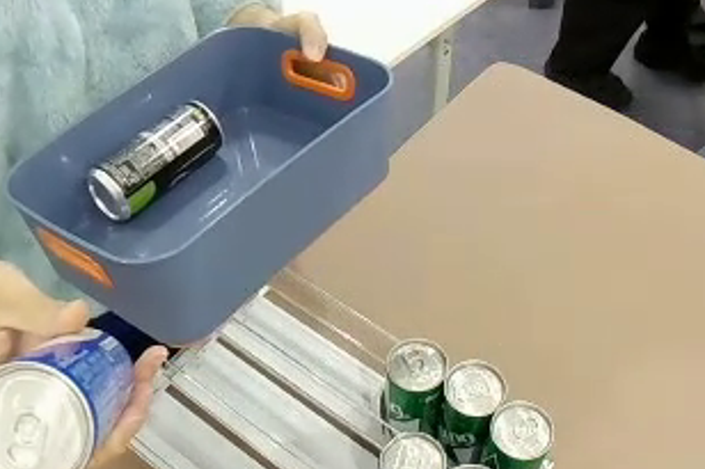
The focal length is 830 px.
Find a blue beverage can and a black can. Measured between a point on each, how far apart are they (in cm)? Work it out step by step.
Blue beverage can: pixel (413, 458), depth ≈ 63.5 cm
Black can: pixel (168, 149), depth ≈ 65.4 cm
Offset across the image ≈ 31.8 cm
Depth offset = 65.4 − 63.5 = 1.9 cm
Total distance = √(offset across the image² + depth offset²) = √(31.8² + 1.9²) = 31.9 cm
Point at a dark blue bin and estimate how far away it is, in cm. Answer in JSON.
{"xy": [280, 104], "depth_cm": 72.4}
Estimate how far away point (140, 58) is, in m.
0.734
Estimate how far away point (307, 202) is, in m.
0.602
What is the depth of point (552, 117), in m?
1.054
